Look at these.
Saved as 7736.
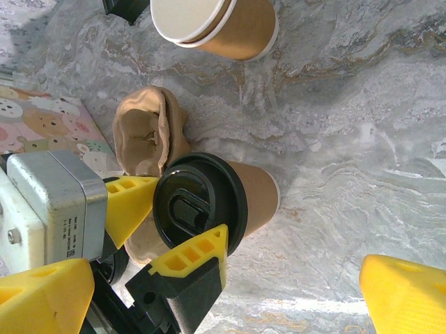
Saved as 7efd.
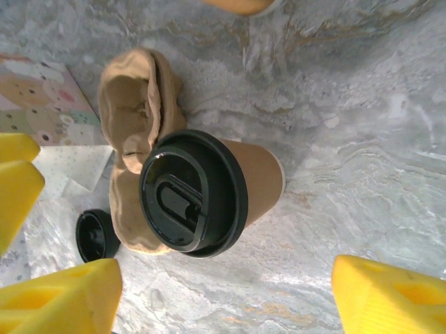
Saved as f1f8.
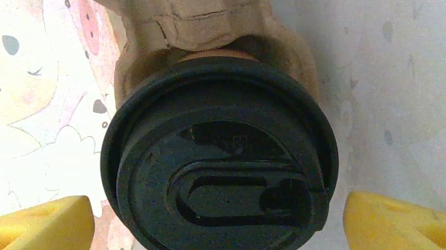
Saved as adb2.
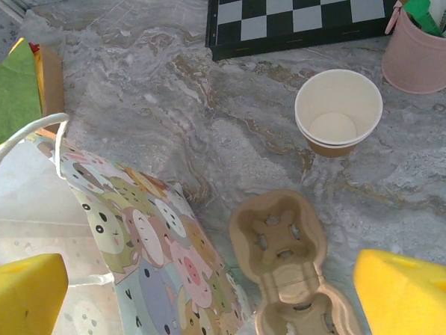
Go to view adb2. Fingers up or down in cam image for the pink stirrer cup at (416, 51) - up
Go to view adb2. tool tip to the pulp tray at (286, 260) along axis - 7.9 inches
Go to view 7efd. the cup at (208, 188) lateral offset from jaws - 0.4 inches left
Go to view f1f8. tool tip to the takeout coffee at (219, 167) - 0.5 inches
